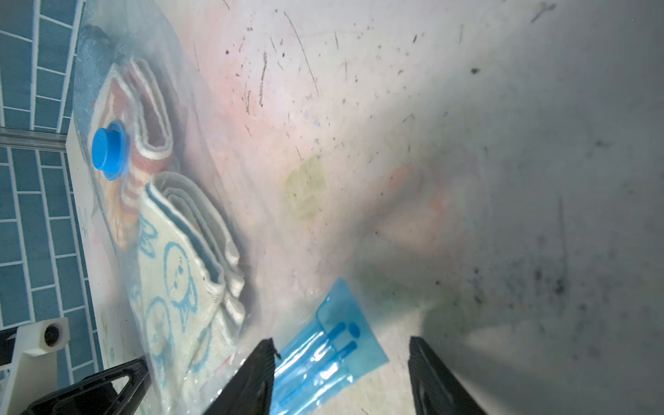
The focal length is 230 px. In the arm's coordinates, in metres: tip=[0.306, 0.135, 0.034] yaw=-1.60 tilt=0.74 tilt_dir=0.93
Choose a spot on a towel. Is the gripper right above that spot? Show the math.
Towel: at (187, 307)
Where the gripper would land: (366, 323)
Gap right in the picture ≈ -0.131 m
Gap up in the picture ≈ -0.018 m (as if seen from straight overhead; perspective puts the point's pixel above the landing spot)
Picture right, in the arm's axes = (cos(yaw), sin(yaw)) = (cos(-1.60), sin(-1.60)) = (-0.029, -1.000)
Picture up, in the arm's axes = (-sin(yaw), cos(yaw)) = (1.000, -0.029)
Move = gap right × picture right + gap up × picture up = -0.131 × (-0.029, -1.000) + (-0.018) × (1.000, -0.029) = (-0.014, 0.132) m
Target = tip + move = (0.306, 0.135) + (-0.014, 0.132) = (0.292, 0.267) m
Length of the move = √((-0.014)² + 0.132²) = 0.133 m
Lined up (within 0.02 m)? 0.133 ≥ 0.02, so no
